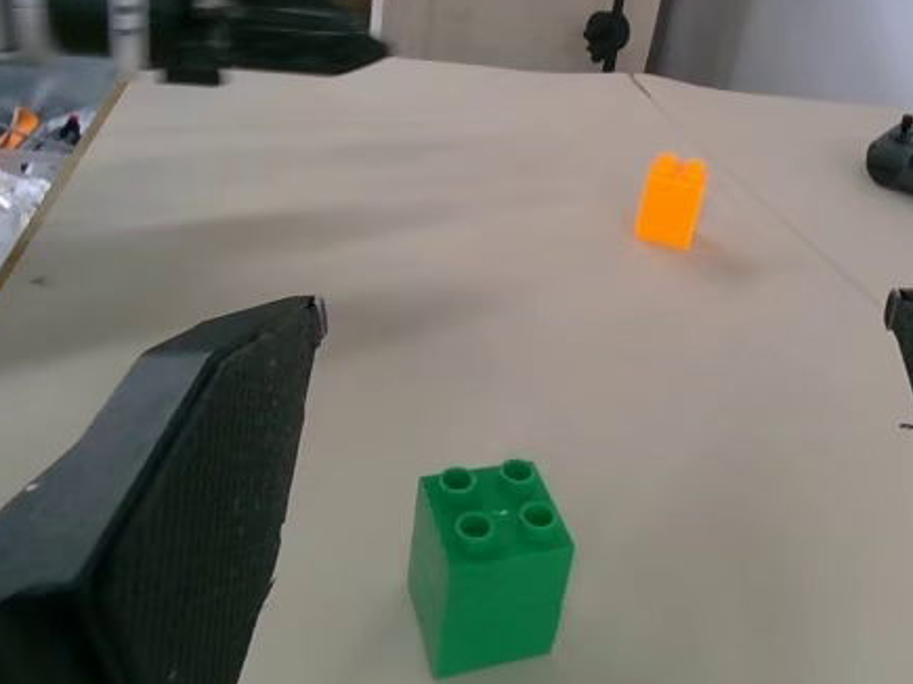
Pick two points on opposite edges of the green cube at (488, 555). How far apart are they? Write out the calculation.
Real span: about 5.1 cm
Endpoints: (468, 468), (513, 662)
Apparent span = sqrt((513 - 468)^2 + (662 - 468)^2) = 199 px
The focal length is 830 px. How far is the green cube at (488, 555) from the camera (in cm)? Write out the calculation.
Distance from the camera = focal length * real span / apparent span = 830 * 5.1 / 199 = 21.3 cm
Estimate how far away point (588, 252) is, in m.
0.43
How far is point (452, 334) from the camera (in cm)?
33.9
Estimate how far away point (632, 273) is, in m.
0.42
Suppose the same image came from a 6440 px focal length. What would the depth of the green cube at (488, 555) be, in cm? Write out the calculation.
Distance from the camera = focal length * real span / apparent span = 6440 * 5.1 / 199 = 165.0 cm
